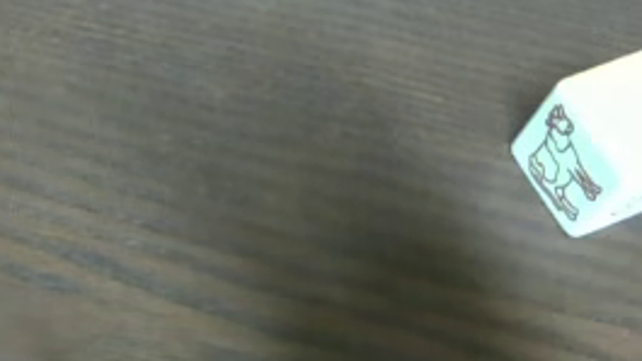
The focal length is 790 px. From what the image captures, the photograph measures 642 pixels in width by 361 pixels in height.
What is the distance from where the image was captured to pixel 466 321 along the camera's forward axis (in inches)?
7.80

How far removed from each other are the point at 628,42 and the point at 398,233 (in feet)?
0.327

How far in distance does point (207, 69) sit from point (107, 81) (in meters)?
0.028

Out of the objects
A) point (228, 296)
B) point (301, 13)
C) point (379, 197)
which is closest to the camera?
point (228, 296)

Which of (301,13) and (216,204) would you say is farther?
(301,13)

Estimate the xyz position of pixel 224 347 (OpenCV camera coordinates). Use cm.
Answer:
(-2.3, 3.9, 18.3)

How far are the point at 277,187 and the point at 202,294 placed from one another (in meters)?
0.035

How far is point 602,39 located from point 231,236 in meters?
0.129

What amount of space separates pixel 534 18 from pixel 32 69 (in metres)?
0.149

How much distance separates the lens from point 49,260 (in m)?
0.184

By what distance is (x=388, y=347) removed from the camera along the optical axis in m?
0.191

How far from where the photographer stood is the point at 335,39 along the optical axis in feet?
0.766

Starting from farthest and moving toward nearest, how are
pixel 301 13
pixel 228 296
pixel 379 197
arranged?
pixel 301 13, pixel 379 197, pixel 228 296

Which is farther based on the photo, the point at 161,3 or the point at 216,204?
the point at 161,3

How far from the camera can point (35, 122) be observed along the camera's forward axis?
20.2cm

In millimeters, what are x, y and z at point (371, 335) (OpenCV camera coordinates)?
(11, 37, 192)

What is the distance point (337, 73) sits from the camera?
0.228 m

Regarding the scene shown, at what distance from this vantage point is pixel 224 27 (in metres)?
0.228

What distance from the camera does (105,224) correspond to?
0.191 metres

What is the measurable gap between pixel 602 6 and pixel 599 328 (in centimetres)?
10.5

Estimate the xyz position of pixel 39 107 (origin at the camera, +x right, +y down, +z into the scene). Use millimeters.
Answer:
(-76, -20, 204)

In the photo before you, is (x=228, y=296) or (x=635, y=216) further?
(x=635, y=216)

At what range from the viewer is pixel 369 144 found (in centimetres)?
21.8
